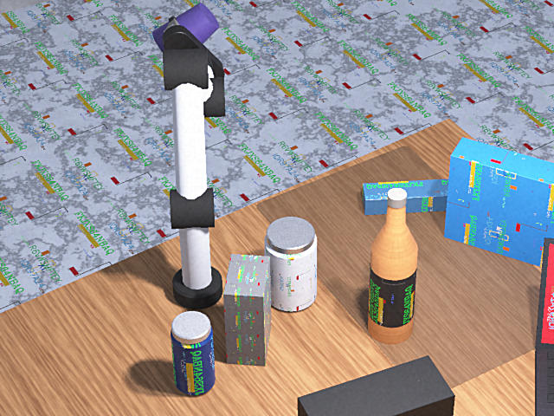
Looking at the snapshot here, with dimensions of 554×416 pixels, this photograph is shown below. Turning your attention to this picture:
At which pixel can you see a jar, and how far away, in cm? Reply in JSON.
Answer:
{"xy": [192, 353], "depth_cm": 238.4}

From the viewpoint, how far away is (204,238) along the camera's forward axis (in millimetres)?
2525

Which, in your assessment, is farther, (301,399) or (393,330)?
(393,330)

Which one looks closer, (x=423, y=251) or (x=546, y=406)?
(x=546, y=406)

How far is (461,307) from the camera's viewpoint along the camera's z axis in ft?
8.529

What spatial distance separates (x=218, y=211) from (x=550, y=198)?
5.572 feet

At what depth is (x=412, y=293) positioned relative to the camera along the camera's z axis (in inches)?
97.62

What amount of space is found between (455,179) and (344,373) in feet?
1.331

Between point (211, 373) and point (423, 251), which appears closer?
point (211, 373)

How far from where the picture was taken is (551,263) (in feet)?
8.162

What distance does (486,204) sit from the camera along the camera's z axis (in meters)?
2.637

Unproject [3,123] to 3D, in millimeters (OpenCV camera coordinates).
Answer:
(-808, -249, 4448)

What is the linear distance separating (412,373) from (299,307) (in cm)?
27.2

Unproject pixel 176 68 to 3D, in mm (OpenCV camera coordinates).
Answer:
(-162, -225, 2425)

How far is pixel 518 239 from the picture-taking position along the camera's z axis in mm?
2654

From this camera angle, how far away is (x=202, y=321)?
239.2 cm

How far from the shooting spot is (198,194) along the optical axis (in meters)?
2.476

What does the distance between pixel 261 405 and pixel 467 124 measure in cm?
213.5

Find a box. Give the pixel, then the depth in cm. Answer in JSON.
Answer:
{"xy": [248, 309], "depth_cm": 241.8}
